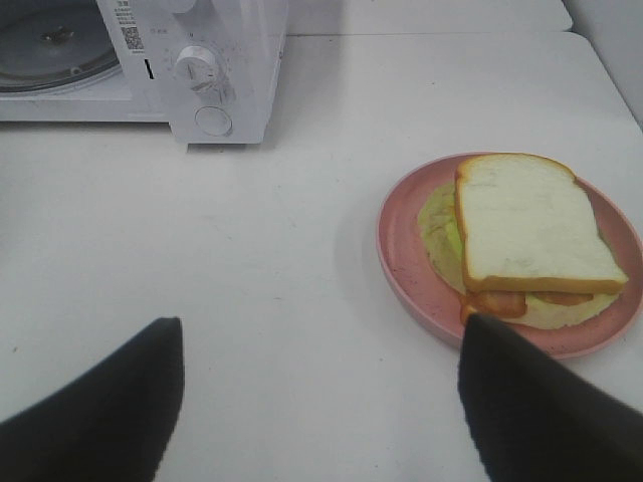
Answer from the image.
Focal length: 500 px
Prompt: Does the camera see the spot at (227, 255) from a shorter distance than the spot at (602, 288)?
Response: No

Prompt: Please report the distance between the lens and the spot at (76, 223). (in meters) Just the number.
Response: 0.485

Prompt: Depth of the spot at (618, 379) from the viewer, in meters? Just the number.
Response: 0.367

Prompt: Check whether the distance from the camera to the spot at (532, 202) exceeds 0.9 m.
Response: No

